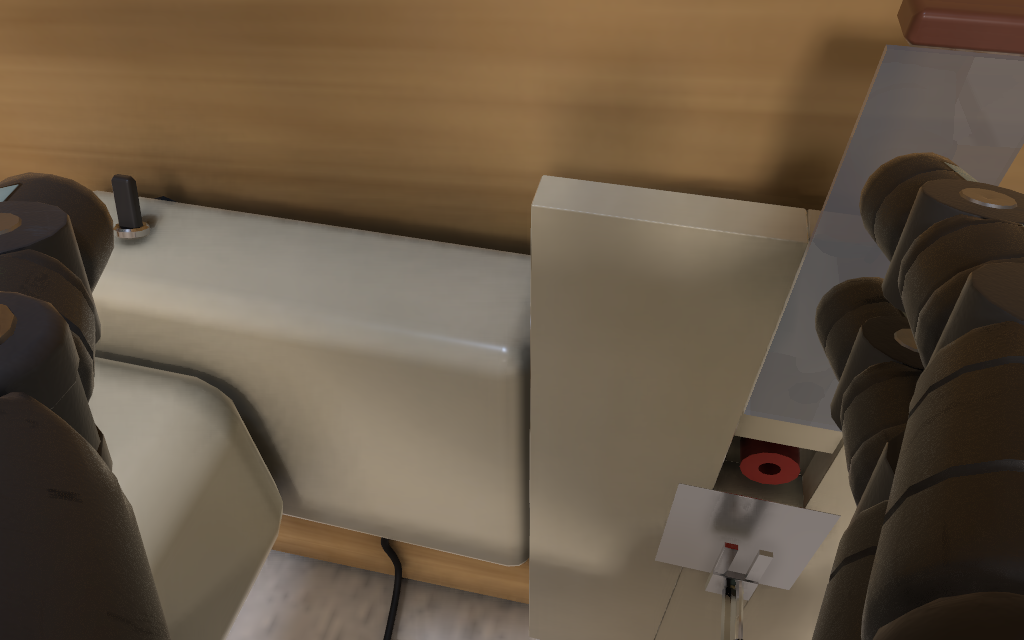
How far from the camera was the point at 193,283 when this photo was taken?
0.271 m

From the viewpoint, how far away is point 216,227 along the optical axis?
0.295 metres

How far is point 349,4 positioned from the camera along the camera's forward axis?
0.768 feet

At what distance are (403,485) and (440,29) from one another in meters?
0.202

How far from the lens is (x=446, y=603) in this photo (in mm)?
594

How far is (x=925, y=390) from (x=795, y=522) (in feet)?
0.685

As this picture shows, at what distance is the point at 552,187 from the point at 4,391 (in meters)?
0.141

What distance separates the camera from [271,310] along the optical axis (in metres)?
0.262

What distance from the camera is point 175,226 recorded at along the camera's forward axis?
296 millimetres

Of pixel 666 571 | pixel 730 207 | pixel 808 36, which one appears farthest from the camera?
pixel 666 571

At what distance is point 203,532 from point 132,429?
0.163 ft

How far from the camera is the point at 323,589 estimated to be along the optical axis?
24.09 inches

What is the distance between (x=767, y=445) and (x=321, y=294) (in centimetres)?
17.6

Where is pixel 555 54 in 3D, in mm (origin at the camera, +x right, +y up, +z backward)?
(15, 89, -229)

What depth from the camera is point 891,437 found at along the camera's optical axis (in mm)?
114

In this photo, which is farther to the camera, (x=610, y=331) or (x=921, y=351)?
(x=610, y=331)

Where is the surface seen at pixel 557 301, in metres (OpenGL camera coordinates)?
(0.014, 0.006, -0.213)

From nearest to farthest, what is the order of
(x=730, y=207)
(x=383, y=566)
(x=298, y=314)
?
(x=730, y=207), (x=298, y=314), (x=383, y=566)

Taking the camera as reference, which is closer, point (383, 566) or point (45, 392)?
point (45, 392)

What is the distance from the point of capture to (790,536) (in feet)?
0.908

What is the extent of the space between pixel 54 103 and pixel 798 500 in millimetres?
352

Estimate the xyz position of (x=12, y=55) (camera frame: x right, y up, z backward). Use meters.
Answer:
(-0.208, 0.110, -0.286)

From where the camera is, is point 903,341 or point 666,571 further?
point 666,571
